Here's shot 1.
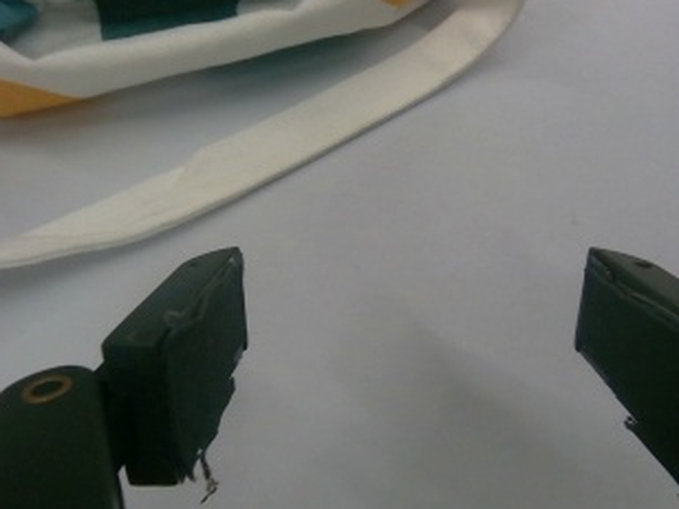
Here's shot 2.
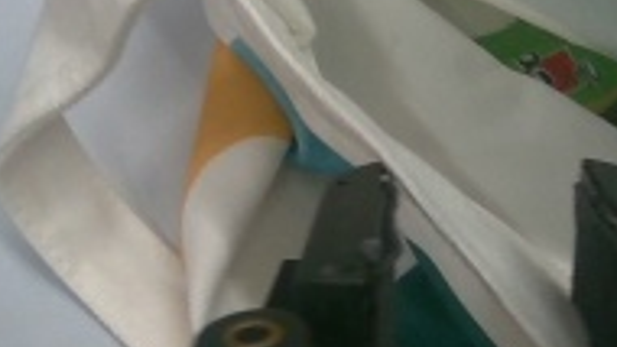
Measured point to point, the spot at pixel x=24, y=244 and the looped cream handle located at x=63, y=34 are 73 millimetres apart.
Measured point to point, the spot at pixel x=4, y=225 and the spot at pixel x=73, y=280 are 26 millimetres apart.
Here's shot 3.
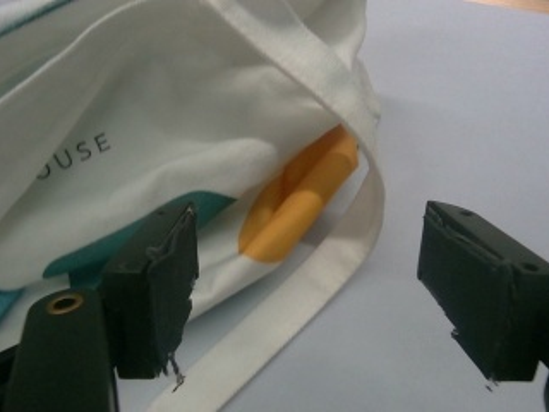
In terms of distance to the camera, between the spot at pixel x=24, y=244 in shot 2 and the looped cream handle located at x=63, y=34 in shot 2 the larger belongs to the spot at pixel x=24, y=244 in shot 2.
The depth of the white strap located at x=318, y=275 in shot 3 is 190 millimetres.
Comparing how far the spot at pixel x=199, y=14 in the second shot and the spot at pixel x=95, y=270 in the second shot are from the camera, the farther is the spot at pixel x=199, y=14 in the second shot.
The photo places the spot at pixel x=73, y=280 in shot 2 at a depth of 188 millimetres.
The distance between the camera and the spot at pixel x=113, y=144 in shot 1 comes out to 166 millimetres.
